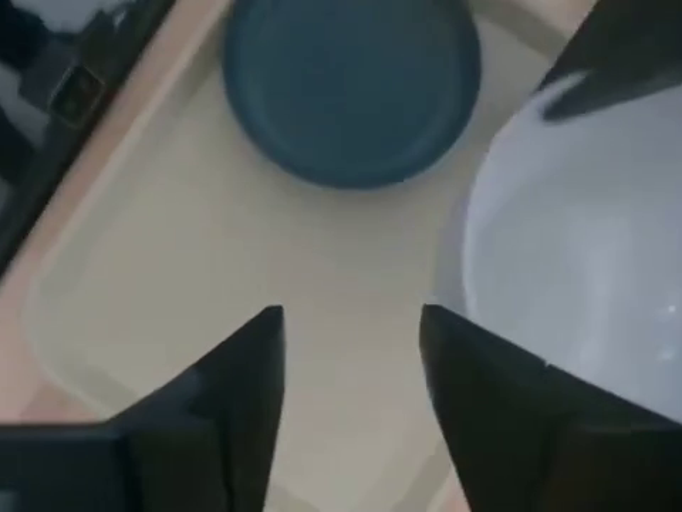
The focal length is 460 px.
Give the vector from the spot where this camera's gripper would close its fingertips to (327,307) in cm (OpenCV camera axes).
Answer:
(-1.5, 2.3, 25.8)

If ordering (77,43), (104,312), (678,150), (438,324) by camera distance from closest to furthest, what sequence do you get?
(438,324) < (678,150) < (77,43) < (104,312)

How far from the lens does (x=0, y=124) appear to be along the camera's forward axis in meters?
0.346

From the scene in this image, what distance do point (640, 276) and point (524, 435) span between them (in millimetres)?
163

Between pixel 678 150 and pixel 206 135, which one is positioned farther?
pixel 206 135

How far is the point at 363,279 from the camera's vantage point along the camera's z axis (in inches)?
14.62

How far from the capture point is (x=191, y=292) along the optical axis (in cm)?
35.8

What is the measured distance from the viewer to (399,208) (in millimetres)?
376

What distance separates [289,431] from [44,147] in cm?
29.8

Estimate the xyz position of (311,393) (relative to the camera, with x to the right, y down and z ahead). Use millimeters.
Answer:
(-24, 109, 365)

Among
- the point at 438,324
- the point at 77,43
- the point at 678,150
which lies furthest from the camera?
the point at 77,43

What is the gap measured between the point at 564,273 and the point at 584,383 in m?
0.137

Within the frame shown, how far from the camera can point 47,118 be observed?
347 millimetres

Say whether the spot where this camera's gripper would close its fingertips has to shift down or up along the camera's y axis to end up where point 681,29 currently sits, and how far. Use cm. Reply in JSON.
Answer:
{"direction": "up", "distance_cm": 7.9}

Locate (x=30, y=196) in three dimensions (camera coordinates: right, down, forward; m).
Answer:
(-0.245, -0.047, 0.344)

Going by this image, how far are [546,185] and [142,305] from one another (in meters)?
0.299

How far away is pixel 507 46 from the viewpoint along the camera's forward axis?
15.16 inches

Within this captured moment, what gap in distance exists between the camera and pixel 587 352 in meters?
0.190

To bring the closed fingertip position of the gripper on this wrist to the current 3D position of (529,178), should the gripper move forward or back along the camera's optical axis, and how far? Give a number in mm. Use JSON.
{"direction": "forward", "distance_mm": 73}

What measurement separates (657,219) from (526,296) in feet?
0.203

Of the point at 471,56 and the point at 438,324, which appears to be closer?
the point at 438,324

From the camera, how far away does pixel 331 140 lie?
35.4cm

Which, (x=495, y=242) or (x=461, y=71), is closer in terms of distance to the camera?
(x=495, y=242)

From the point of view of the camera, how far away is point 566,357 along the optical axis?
18.7cm

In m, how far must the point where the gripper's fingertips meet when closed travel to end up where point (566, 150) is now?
0.123

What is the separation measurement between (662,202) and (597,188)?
24mm

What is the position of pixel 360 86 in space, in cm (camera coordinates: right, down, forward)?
(1.4, -13.3, 36.0)
